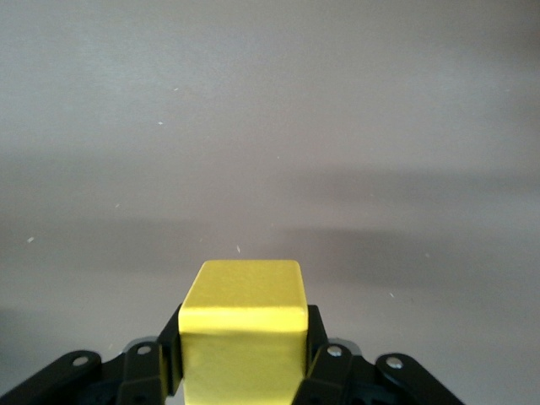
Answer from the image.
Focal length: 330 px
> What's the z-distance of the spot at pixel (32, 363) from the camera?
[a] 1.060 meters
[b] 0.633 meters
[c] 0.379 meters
[c]
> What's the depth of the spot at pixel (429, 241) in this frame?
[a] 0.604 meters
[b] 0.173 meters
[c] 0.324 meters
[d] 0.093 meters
[c]
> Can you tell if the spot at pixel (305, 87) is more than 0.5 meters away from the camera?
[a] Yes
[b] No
[b]
